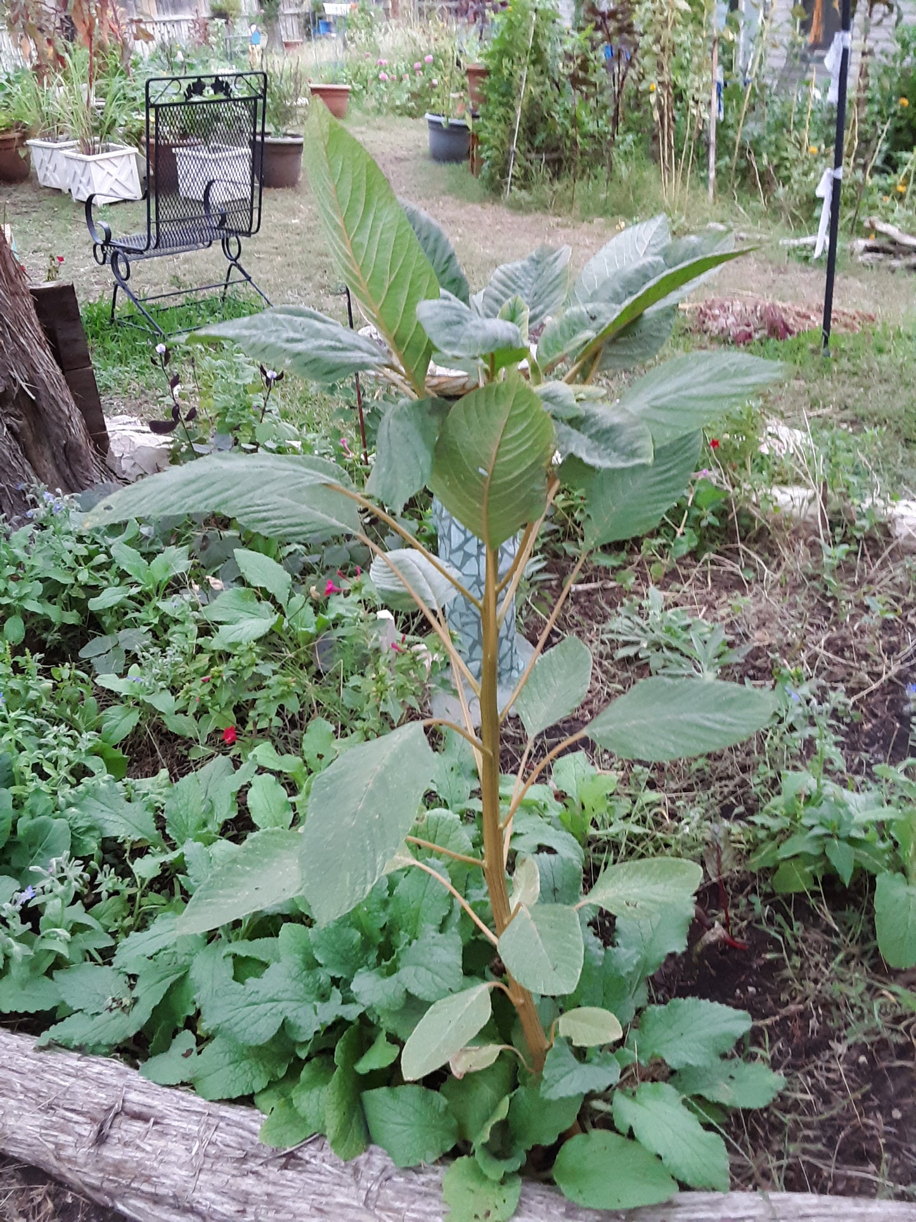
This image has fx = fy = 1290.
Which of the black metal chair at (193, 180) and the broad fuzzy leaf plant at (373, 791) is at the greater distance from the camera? the black metal chair
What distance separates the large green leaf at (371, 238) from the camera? 1.26 m
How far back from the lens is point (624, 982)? 1.62 m
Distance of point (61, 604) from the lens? 2.24 m
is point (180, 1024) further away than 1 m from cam yes
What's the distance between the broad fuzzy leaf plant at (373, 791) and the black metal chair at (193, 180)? 3.36 m
